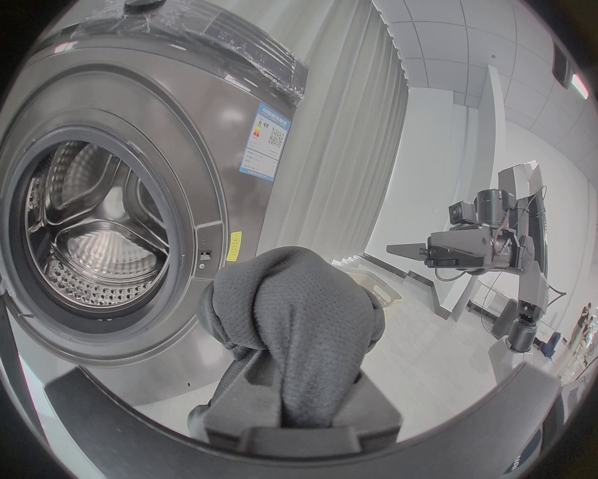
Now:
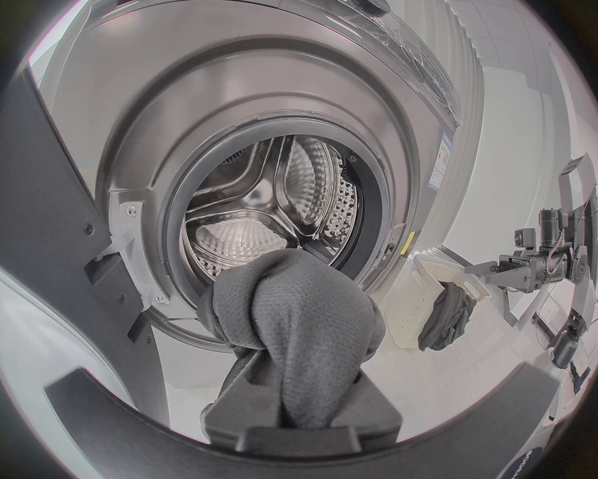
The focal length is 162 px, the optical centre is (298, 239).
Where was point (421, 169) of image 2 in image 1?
[215, 150]
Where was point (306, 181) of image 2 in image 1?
hidden
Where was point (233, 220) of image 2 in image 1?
[95, 232]
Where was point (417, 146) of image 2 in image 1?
[198, 122]
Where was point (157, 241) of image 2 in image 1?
out of view
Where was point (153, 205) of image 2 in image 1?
out of view
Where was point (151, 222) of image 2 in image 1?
out of view
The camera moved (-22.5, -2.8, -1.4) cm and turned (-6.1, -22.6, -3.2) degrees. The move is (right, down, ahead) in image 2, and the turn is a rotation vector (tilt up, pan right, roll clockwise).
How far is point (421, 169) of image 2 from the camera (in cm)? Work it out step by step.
Match in image 1: (215, 150)
Lens distortion: too large to triangulate
Depth by eye ≈ 21.0 cm
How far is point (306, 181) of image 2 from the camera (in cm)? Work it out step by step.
Match in image 1: hidden, so can't triangulate
Depth by eye ≈ 47.8 cm
